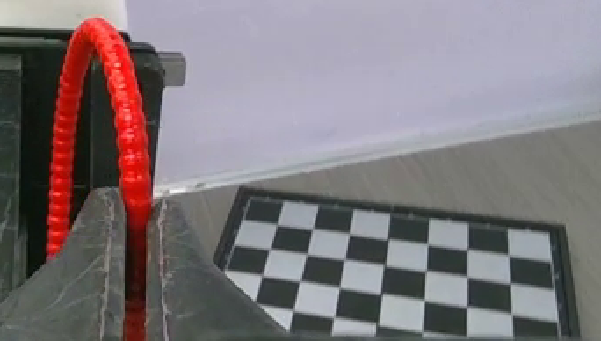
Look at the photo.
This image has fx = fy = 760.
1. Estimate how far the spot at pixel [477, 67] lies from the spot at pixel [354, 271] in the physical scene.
They're about 355mm apart.
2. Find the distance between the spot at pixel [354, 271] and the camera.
Estimated at 724mm.
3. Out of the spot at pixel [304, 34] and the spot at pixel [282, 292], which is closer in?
The spot at pixel [282, 292], by the look of it.
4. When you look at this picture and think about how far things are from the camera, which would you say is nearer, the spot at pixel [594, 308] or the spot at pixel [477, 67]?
The spot at pixel [594, 308].
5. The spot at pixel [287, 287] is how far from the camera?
Looks like 707mm.
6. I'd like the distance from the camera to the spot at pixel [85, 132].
The spot at pixel [85, 132] sits about 233mm away.
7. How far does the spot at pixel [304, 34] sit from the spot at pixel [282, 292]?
Somewhere around 307mm.
